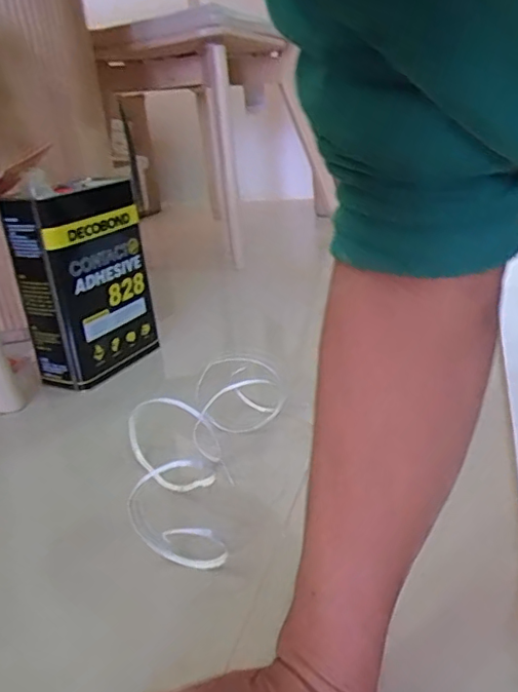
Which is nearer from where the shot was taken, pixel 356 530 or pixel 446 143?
pixel 446 143

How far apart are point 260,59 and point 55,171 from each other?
71.1 cm

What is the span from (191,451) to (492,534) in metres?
0.309

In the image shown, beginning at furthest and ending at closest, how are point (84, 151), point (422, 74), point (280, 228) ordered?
1. point (280, 228)
2. point (84, 151)
3. point (422, 74)

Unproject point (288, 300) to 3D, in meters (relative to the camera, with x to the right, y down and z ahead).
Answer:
(0.098, -0.151, 1.947)

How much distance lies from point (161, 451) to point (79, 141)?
0.545 m

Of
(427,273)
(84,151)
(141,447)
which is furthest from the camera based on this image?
(84,151)

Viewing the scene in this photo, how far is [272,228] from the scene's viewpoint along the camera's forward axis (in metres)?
1.832

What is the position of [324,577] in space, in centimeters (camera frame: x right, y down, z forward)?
(3.2, 11.4, 29.2)

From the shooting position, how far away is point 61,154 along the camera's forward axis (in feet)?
2.859

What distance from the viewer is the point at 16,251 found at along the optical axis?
69.4 cm

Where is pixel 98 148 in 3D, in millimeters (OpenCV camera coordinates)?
(-270, -333, 993)

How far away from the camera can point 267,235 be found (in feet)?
5.968

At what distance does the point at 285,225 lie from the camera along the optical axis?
6.155 ft

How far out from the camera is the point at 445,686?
1.150 feet

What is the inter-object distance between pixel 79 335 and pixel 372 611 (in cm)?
52.0

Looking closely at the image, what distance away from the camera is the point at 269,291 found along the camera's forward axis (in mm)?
1879

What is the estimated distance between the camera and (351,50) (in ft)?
0.652

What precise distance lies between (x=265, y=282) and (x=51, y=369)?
45.87 inches

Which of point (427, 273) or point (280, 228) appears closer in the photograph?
point (427, 273)

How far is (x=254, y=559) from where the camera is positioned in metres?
0.449

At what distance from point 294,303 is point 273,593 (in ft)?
5.131

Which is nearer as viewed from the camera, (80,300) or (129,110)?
(80,300)
